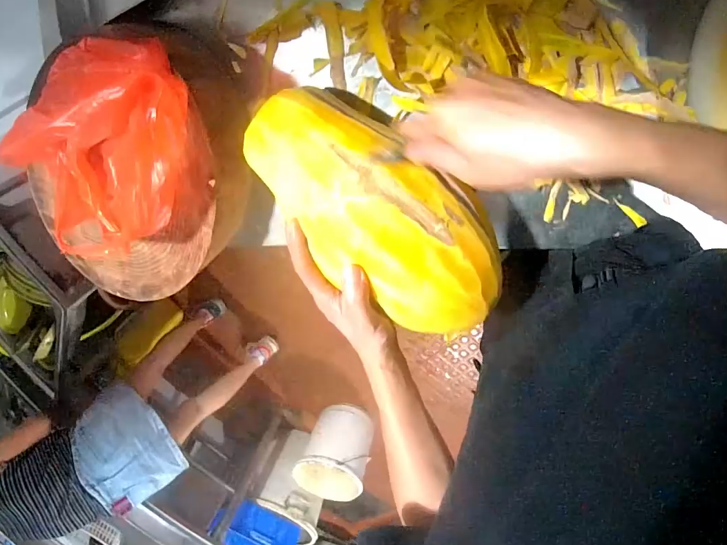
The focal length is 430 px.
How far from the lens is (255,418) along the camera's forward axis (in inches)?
78.38

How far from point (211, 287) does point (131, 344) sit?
0.483m

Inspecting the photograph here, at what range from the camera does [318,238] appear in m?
0.400

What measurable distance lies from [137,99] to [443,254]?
0.323 m

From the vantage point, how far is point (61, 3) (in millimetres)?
452

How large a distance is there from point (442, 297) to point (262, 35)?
0.379 m

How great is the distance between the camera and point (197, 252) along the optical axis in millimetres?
525

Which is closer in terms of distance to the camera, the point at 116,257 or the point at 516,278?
the point at 516,278

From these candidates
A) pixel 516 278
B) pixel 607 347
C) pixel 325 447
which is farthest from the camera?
pixel 325 447

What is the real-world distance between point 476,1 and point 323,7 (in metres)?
0.171

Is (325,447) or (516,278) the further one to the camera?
(325,447)

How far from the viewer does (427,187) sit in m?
0.378

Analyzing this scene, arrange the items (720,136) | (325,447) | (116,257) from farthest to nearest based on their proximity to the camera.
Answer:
(325,447) → (116,257) → (720,136)

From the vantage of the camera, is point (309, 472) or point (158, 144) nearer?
point (158, 144)

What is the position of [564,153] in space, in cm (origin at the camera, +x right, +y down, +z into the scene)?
(12.0, -7.3, 22.9)

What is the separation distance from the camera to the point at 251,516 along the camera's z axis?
162.8cm

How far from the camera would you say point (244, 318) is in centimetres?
190.3

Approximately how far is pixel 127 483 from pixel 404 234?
4.049 feet

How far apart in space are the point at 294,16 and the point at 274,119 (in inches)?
6.00

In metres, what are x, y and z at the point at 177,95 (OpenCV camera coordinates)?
(-0.182, -0.174, 0.360)

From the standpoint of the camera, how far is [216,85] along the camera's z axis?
466 mm

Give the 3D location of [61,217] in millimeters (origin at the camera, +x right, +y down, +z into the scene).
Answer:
(-402, -78, 458)

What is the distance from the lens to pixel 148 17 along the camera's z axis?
43.7cm
